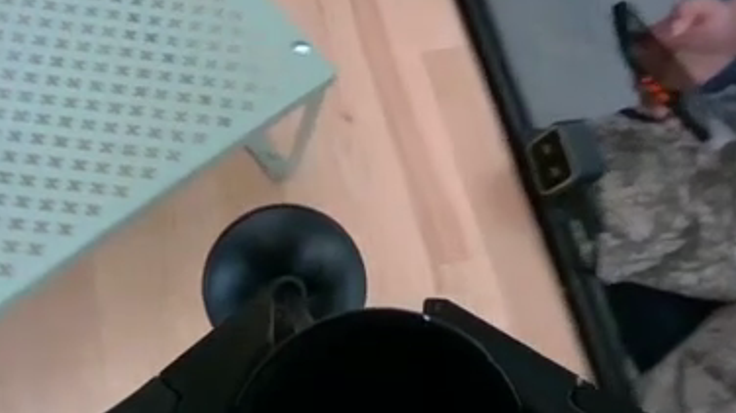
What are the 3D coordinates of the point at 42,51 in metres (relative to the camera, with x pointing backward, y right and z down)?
(-0.316, -0.172, -0.082)

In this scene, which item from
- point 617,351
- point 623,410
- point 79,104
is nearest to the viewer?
point 623,410

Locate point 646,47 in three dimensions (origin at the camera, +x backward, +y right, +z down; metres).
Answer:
(-0.643, 0.263, -0.151)

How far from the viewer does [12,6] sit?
1.052 feet

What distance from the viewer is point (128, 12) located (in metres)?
0.34

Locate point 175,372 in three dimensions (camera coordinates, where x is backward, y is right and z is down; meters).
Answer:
(-0.073, -0.023, 0.020)

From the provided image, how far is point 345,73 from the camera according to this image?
0.53 metres

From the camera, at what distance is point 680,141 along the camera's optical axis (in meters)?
0.79

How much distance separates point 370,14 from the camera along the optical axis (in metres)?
0.55

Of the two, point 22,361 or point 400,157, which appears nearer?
point 22,361

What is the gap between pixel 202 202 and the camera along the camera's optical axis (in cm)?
45.3

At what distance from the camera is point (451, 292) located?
0.48 meters

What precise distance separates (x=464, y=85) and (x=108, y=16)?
31.2 cm

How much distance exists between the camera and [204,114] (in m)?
0.33

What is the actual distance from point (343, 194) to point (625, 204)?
16.61 inches

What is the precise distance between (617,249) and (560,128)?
356mm

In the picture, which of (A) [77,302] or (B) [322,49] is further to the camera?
(B) [322,49]

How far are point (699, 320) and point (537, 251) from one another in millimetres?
508

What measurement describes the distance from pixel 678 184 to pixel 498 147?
34.4 cm

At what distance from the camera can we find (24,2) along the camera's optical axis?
323mm

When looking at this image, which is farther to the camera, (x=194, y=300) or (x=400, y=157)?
(x=400, y=157)

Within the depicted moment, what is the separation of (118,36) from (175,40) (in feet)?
0.10

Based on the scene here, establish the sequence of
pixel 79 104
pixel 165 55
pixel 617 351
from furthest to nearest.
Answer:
pixel 617 351, pixel 165 55, pixel 79 104
